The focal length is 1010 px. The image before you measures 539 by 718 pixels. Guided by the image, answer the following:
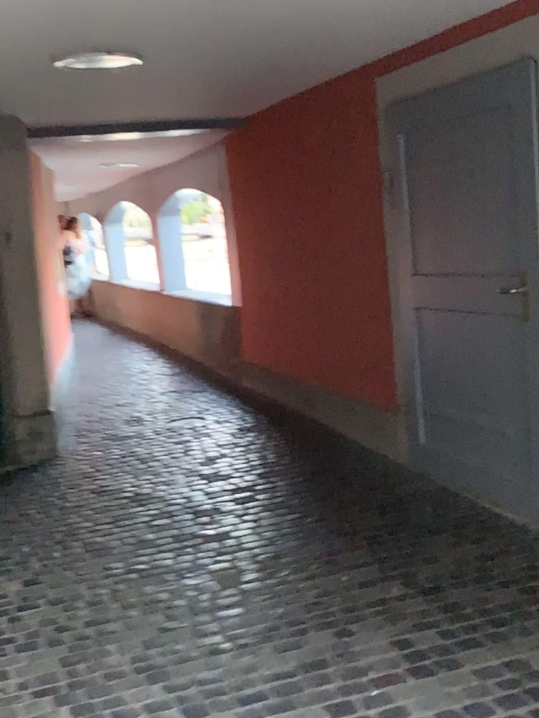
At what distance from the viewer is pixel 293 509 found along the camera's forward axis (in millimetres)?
4710

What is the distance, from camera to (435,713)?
2.80 metres

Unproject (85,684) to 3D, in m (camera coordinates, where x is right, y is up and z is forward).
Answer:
(-0.58, -1.02, 3.15)

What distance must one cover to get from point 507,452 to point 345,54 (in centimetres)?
199

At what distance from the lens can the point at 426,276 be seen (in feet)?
16.1

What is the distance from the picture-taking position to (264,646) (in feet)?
10.9

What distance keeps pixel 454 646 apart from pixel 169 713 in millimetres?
922

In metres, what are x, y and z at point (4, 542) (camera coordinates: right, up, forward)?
(-1.20, -0.83, 4.58)

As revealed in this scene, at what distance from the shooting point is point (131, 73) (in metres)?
4.66

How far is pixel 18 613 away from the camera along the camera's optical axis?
376 cm

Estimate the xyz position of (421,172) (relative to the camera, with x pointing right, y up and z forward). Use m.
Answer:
(0.73, 0.90, 4.83)

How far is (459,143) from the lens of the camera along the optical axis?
175 inches

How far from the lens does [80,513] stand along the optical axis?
4.90m

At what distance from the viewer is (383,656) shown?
3.17 m
